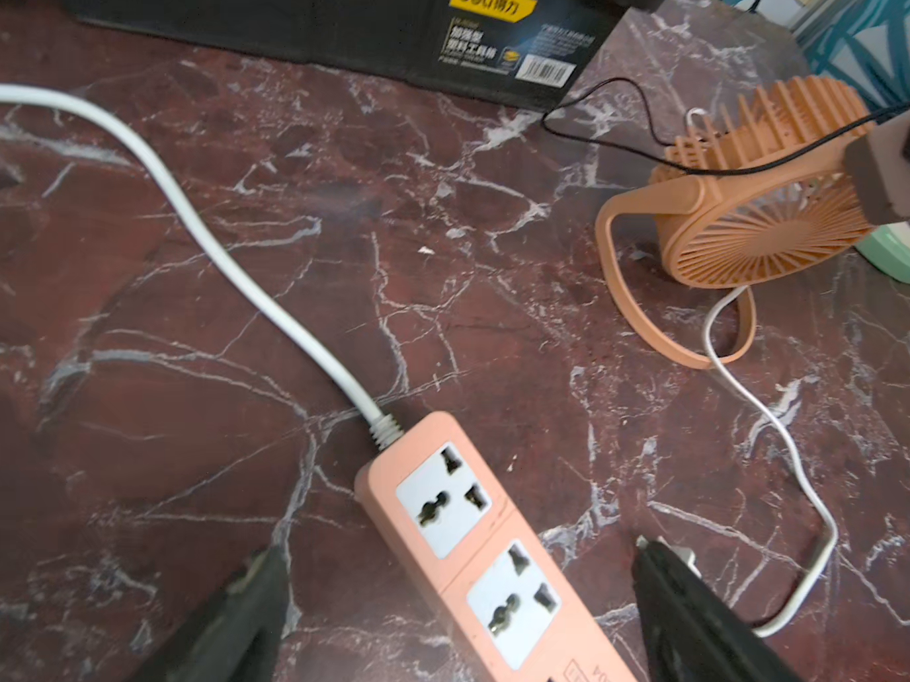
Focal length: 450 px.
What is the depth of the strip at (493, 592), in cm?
18.9
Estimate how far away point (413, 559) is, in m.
0.184
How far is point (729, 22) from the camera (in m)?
0.604
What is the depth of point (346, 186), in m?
0.276
